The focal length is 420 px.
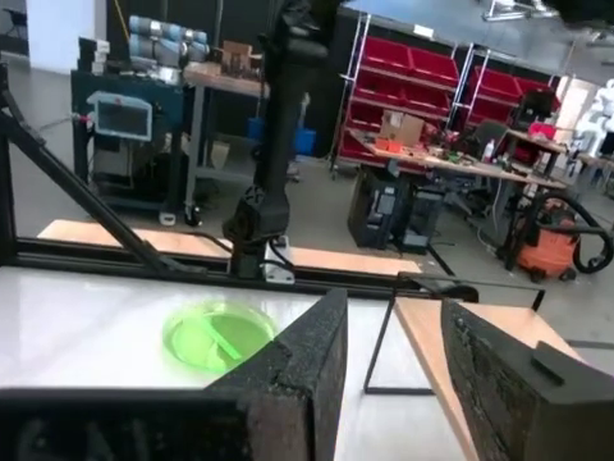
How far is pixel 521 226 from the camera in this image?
2988 mm

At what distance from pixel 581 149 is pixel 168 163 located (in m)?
3.033

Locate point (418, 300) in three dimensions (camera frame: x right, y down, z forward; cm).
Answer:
(13.1, 8.2, 47.2)

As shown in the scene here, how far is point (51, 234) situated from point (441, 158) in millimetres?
2705

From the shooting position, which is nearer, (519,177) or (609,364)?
(609,364)

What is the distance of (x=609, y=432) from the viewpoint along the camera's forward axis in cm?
4.1

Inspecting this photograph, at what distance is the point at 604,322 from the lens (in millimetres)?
2513

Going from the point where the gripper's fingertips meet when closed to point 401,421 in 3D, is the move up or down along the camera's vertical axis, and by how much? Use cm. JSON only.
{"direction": "down", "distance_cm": 21.2}

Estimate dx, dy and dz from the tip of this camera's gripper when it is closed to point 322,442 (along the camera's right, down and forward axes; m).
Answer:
(-0.019, 0.018, -0.035)

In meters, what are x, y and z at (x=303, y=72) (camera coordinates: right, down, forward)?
(-0.003, -0.219, 0.577)

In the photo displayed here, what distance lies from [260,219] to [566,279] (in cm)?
320.7

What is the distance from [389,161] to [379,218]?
44.0 centimetres

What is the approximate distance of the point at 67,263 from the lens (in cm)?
65.5

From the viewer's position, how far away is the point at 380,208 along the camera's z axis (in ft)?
9.395

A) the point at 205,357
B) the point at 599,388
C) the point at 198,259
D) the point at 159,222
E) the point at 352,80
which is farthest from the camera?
the point at 352,80

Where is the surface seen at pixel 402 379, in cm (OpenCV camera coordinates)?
(13.1, 20.4, 55.2)

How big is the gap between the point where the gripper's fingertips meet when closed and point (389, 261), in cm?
79.7

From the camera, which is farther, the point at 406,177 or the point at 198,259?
the point at 406,177

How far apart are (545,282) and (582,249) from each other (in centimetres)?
68.4

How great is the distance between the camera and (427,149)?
309.8 centimetres

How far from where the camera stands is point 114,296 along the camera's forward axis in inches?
24.54

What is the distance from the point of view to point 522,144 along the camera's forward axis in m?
3.590

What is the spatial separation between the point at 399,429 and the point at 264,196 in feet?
1.249

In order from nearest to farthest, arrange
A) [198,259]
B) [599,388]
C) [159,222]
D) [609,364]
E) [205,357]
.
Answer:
1. [599,388]
2. [205,357]
3. [198,259]
4. [609,364]
5. [159,222]

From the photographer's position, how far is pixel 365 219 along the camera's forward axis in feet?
9.566

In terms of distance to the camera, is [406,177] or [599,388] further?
[406,177]

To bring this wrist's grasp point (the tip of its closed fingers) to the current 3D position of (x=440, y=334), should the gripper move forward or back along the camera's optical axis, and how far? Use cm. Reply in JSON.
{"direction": "forward", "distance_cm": 30.9}
